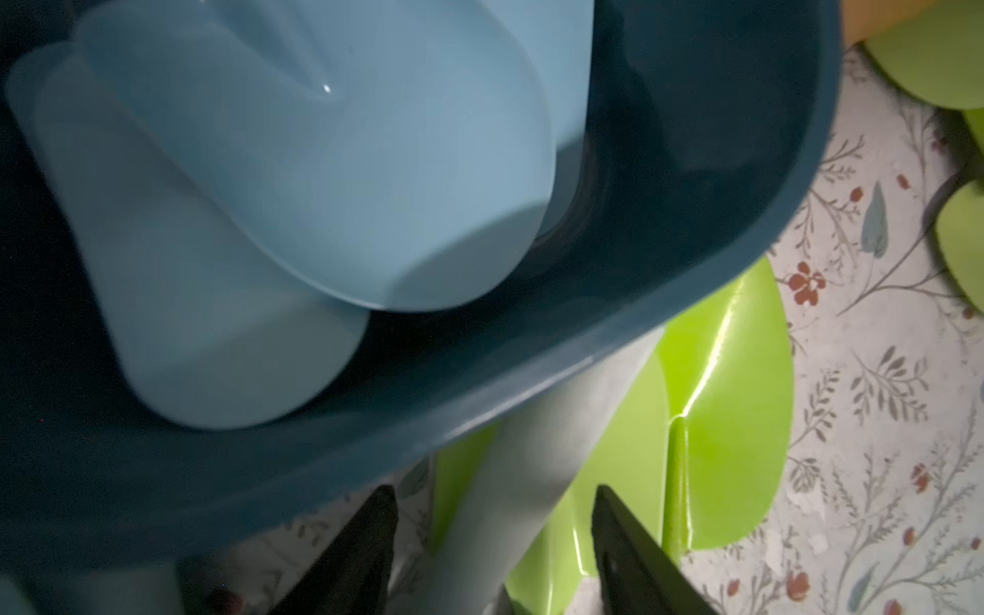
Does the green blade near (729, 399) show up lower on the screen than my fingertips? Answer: no
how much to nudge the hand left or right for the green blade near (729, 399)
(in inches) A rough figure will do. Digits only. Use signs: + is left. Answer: -3
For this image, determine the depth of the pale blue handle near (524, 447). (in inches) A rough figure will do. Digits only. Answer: 3
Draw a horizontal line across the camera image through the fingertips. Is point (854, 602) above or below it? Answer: below
